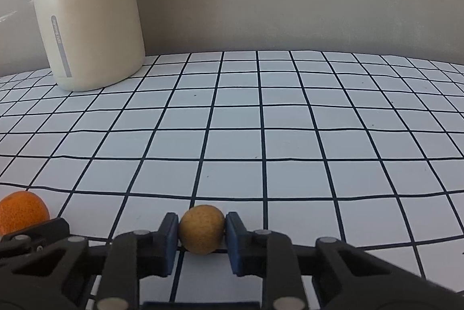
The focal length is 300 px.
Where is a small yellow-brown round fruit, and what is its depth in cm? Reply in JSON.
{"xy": [201, 228], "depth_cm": 13.4}
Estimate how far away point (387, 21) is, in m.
0.362
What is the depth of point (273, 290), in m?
0.064
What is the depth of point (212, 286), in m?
0.145
